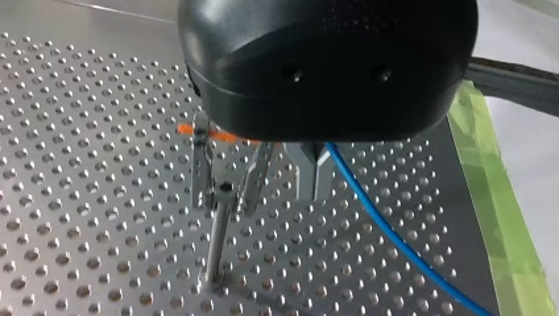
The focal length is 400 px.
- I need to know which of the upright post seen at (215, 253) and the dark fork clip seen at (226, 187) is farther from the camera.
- The upright post.
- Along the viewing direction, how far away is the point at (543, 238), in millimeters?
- 368 mm.
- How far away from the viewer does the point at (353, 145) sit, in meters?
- 0.386 m.
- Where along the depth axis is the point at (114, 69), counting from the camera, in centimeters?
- 38.1 cm.
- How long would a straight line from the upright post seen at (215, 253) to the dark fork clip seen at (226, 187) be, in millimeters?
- 69 mm.
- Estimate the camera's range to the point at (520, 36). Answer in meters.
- 0.573 m.
